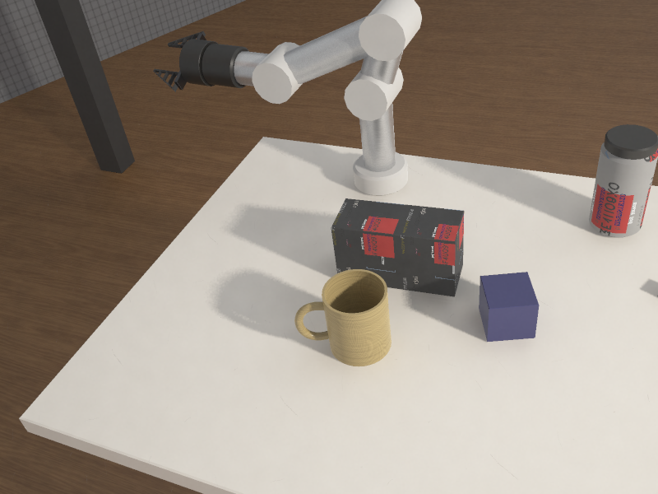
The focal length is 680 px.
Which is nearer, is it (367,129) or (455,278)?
(455,278)

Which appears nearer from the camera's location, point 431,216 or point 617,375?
point 617,375

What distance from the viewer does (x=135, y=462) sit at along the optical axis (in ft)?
2.456

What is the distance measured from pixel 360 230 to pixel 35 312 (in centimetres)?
176.9

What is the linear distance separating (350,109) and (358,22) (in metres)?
0.122

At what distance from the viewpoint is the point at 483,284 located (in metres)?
0.805

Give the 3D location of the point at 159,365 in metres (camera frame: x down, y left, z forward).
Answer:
(0.146, 0.209, 0.840)

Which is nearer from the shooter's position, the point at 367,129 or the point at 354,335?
the point at 354,335

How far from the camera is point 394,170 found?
1046mm

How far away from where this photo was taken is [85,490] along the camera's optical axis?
1.734 meters

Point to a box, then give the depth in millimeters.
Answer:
(401, 244), 842 millimeters

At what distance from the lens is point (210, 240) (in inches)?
40.22

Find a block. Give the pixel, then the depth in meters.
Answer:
[507, 306], 0.773 meters

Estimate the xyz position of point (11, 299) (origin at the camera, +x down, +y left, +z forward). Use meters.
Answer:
(0.180, 1.096, 2.341)

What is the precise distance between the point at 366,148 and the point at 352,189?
0.259ft

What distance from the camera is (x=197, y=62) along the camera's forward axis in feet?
3.403

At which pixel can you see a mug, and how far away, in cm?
(354, 329), 76.3 cm

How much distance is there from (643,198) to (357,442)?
1.608 ft

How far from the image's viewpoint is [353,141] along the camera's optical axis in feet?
9.446

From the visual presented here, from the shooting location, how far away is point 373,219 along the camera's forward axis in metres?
0.864

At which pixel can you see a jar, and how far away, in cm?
[623,180], 86.0 cm
